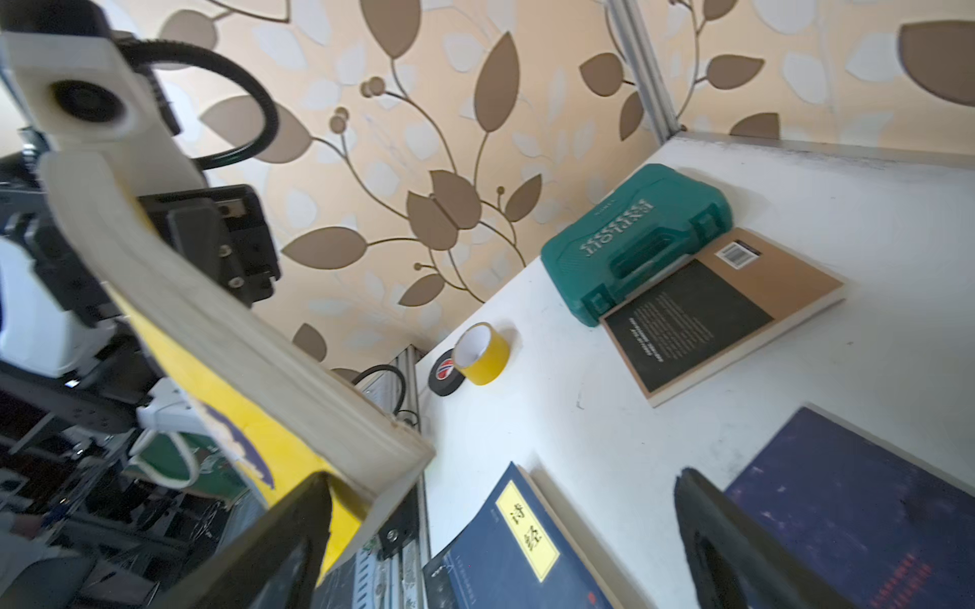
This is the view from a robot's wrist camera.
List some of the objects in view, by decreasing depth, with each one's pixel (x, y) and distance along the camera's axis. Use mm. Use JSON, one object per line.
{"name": "black tape roll", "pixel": [444, 378], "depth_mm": 632}
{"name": "yellow tape roll", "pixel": [481, 353], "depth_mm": 615}
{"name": "green plastic tool case", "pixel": [660, 216], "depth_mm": 479}
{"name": "black and brown book", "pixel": [743, 291], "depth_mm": 378}
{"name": "dark blue book", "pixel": [514, 553], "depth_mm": 345}
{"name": "dark blue book", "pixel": [885, 532], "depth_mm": 215}

